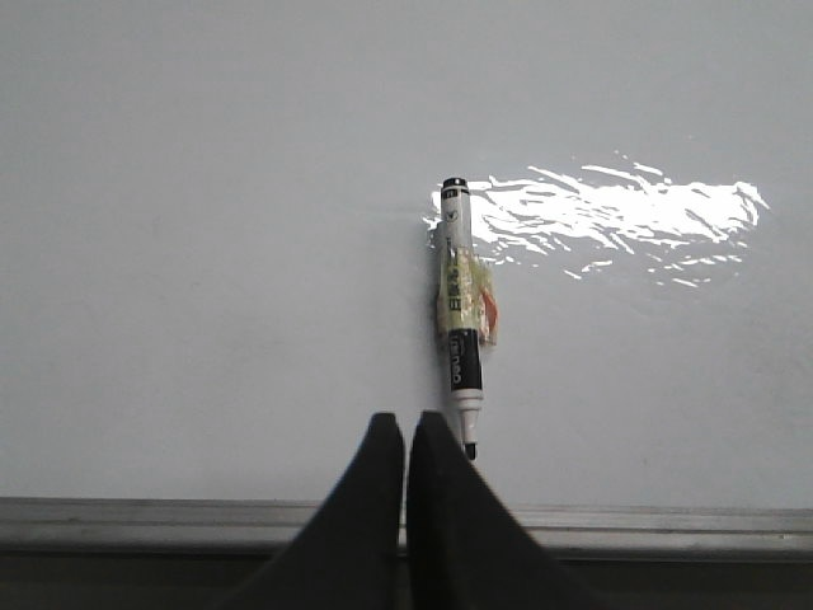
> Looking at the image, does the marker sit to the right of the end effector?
Yes
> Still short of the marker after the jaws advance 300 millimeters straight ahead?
No
